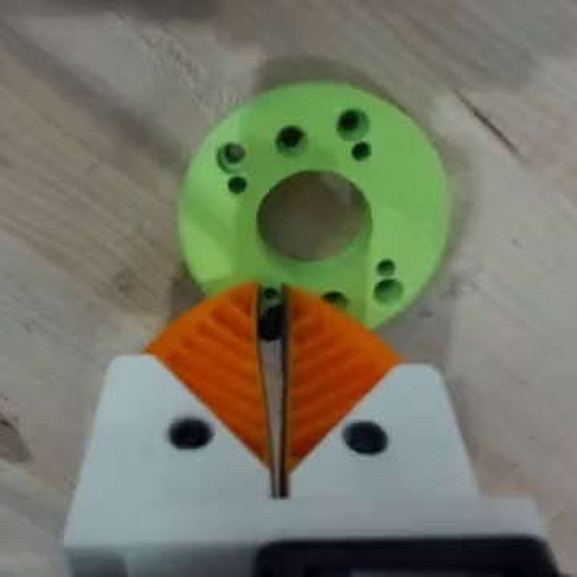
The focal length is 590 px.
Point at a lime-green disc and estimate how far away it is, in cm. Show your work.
Pixel: (318, 127)
Opposite edges: (188, 171), (447, 224)
Size in pixels = √((447 − 188)² + (224 − 171)²) = 264 px
Real size ≈ 8.7 cm
Depth = focal length × real size / size in pixels = 590 × 8.7 / 264 = 19.4 cm
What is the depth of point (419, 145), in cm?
18.1
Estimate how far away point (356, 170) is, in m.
0.184
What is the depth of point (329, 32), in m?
0.187
